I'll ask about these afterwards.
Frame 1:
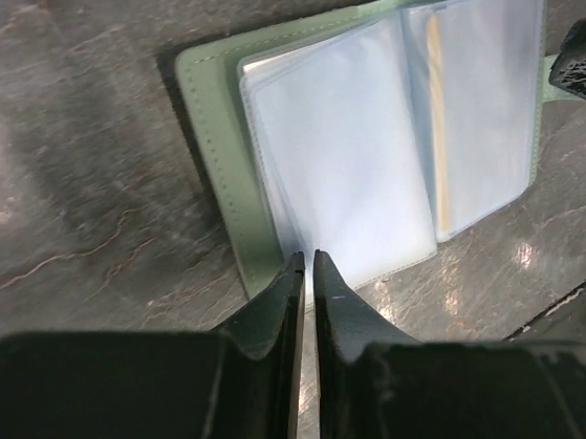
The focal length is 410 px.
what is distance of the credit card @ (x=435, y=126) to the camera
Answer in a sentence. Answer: The credit card @ (x=435, y=126) appears at a camera distance of 15 centimeters.
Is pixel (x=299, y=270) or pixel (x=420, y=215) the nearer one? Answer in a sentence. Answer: Looking at pixel (x=299, y=270) and pixel (x=420, y=215), the camera sits closer to pixel (x=299, y=270).
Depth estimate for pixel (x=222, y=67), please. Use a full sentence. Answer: The distance from the camera to pixel (x=222, y=67) comes out to 12 centimeters.
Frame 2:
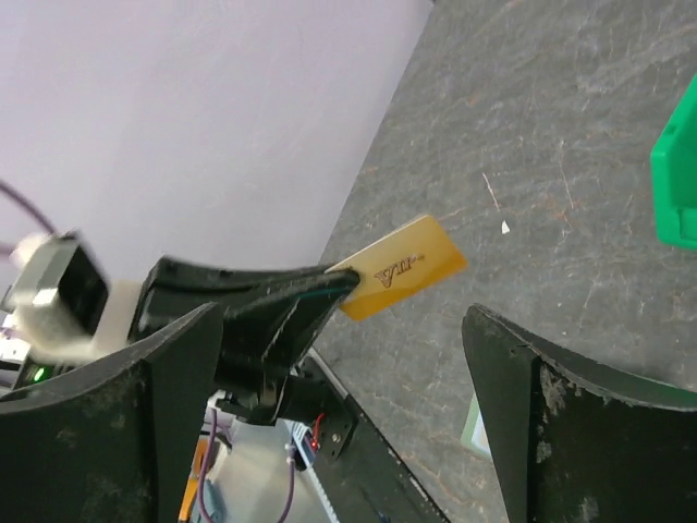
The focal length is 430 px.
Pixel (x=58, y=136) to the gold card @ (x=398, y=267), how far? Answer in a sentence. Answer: In the real scene, pixel (x=58, y=136) and the gold card @ (x=398, y=267) are separated by 69 centimeters, point to point.
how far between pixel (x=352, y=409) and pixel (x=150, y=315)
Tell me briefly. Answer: The Euclidean distance from pixel (x=352, y=409) to pixel (x=150, y=315) measures 39 centimeters.
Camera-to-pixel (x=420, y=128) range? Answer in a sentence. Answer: Seen from the camera, pixel (x=420, y=128) lies at a depth of 68 centimeters.
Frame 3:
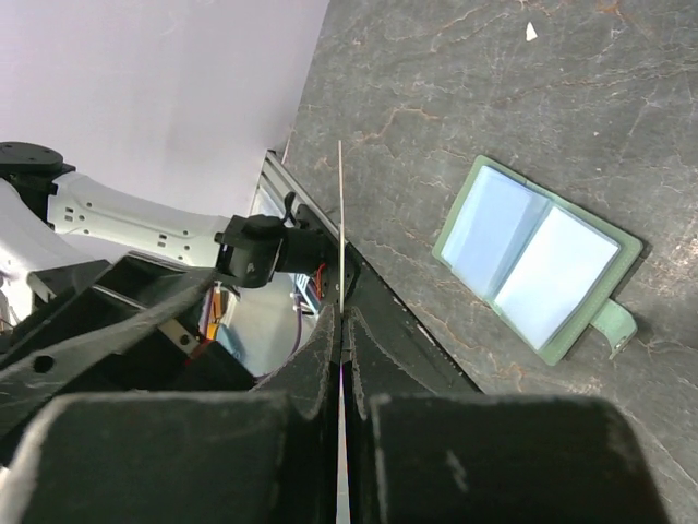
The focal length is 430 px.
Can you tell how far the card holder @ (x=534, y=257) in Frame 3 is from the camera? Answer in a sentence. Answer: From where the picture was taken, the card holder @ (x=534, y=257) in Frame 3 is about 32 centimeters away.
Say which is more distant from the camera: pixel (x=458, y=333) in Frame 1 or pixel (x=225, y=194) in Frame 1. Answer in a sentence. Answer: For pixel (x=458, y=333) in Frame 1 versus pixel (x=225, y=194) in Frame 1, the deeper object is pixel (x=458, y=333) in Frame 1.
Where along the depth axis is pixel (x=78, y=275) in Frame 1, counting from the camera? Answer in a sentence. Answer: From the lens, pixel (x=78, y=275) in Frame 1 is about 12 centimeters away.
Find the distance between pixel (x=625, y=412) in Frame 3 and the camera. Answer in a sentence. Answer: Measured from the camera, pixel (x=625, y=412) in Frame 3 is 27 centimeters away.
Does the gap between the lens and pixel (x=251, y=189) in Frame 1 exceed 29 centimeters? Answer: No.
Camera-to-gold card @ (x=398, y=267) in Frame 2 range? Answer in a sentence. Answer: Measured from the camera, the gold card @ (x=398, y=267) in Frame 2 is 25 centimeters away.
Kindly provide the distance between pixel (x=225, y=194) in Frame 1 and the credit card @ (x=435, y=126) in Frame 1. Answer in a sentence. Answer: The distance from pixel (x=225, y=194) in Frame 1 to the credit card @ (x=435, y=126) in Frame 1 is 8 centimeters.
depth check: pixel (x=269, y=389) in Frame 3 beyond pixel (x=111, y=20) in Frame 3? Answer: No.
